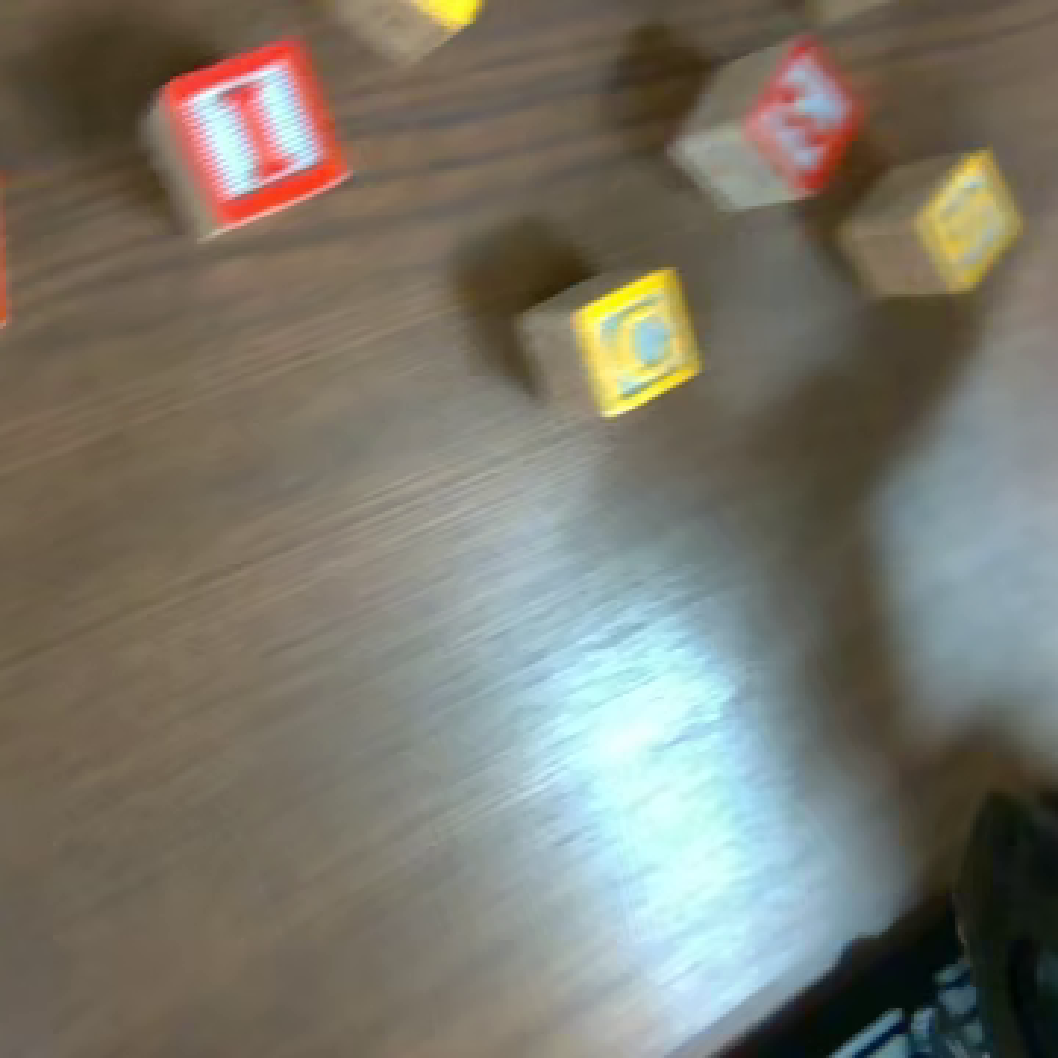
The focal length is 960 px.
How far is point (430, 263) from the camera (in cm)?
25.2
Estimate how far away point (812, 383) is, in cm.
31.3
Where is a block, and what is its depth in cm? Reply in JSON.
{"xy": [242, 136], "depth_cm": 19.9}
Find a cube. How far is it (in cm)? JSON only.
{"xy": [771, 127], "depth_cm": 25.1}
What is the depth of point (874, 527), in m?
0.337
